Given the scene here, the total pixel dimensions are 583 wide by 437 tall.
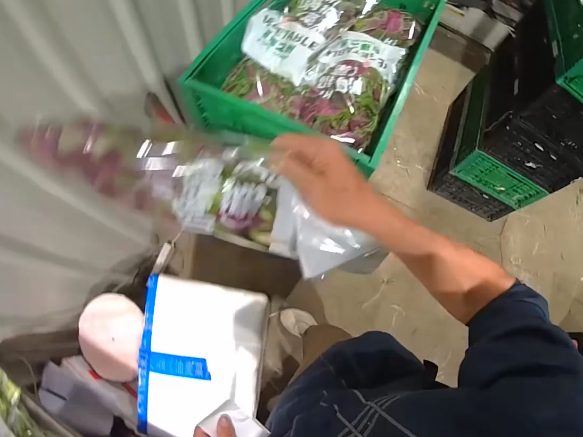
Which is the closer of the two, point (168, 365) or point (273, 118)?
point (273, 118)

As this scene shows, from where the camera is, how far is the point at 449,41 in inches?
70.44

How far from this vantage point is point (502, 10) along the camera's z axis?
1640 mm

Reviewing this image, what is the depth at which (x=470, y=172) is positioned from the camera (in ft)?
3.991

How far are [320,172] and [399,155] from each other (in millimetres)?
1402

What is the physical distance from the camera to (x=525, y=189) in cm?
112.0

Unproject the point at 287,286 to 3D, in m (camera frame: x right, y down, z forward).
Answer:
(-0.021, 0.295, 1.413)

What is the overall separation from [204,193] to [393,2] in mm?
817

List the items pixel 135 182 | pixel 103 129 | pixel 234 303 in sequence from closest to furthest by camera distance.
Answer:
pixel 103 129 < pixel 135 182 < pixel 234 303

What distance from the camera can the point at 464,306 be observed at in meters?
0.307

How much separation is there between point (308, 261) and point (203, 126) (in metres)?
0.483

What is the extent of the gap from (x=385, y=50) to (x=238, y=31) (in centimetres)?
35.5

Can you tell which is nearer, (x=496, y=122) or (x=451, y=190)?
(x=496, y=122)

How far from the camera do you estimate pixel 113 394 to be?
31.82 inches

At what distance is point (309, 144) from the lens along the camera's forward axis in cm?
28.9

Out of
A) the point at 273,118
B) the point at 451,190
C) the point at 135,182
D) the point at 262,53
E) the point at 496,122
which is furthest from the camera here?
the point at 451,190

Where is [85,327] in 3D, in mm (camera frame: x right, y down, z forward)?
(-662, 334, 854)

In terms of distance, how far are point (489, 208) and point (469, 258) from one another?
135.4 cm

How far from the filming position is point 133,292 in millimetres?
1222

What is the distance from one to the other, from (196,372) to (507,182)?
131.8 centimetres

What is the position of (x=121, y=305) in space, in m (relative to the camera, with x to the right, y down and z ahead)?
(-0.542, 0.266, 0.913)

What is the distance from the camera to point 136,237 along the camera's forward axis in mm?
1383
